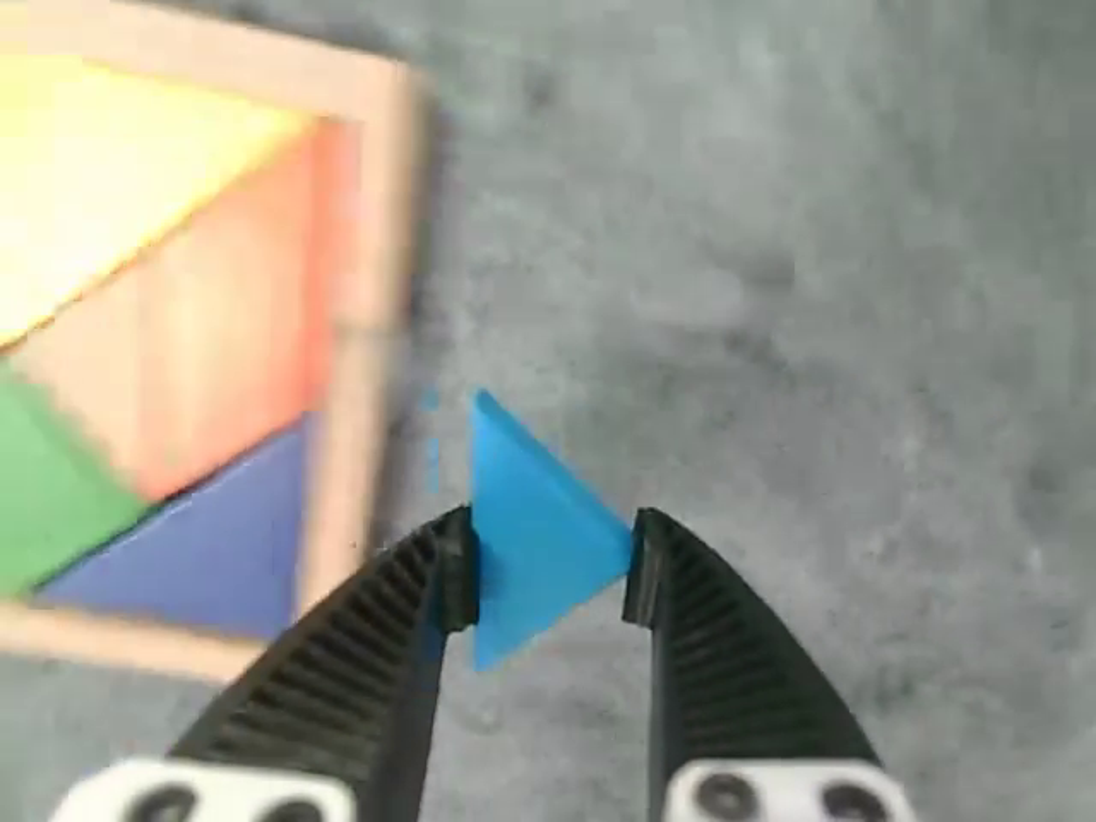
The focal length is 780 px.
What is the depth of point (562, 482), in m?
0.118
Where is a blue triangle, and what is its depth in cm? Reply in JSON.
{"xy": [553, 547], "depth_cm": 12.0}
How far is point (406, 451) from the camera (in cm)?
14.6
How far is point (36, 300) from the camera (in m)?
0.126
